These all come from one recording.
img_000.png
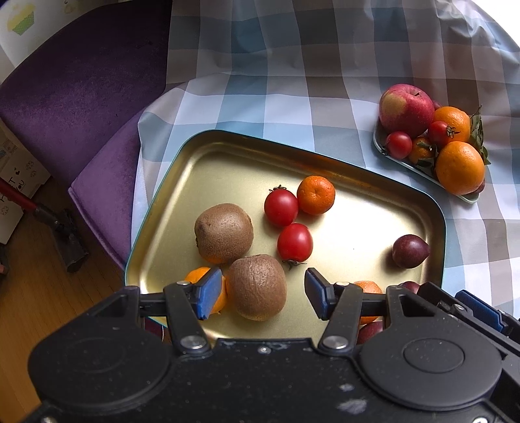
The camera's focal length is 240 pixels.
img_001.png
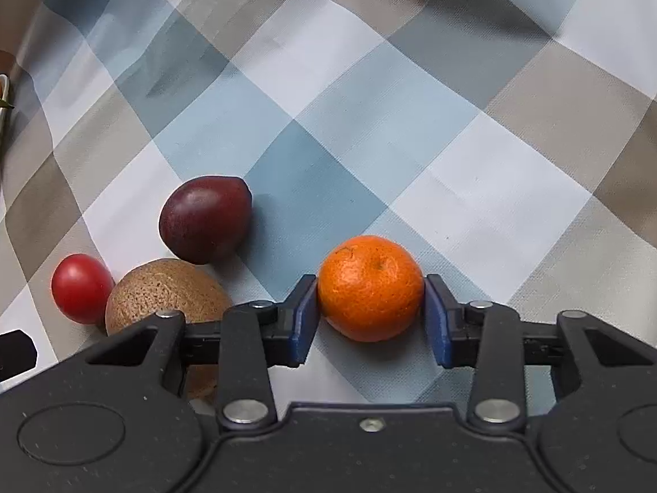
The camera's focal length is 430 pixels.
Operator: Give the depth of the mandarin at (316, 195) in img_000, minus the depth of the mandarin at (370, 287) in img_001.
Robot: 0.112 metres
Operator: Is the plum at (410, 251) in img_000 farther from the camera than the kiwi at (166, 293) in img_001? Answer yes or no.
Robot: yes
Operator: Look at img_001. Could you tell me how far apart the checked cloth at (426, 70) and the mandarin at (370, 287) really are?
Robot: 0.114 metres
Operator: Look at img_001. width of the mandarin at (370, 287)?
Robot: 0.032 metres
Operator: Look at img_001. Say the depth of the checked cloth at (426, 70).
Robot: 0.192 metres
